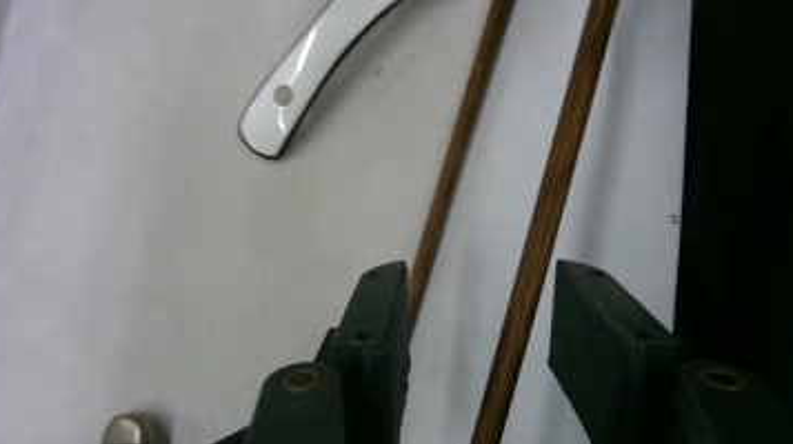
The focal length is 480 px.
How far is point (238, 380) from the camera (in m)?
0.15
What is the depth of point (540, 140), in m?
0.15
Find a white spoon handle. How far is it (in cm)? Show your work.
Location: (305, 72)
Edge pixels: (292, 49), (327, 76)
Apparent span = √((327 − 292)² + (76 − 49)²) = 44 px
True span ≈ 1.4 cm
Distance = focal length × true span ÷ apparent span = 480 × 1.4 ÷ 44 = 15.3 cm
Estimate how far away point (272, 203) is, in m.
0.16
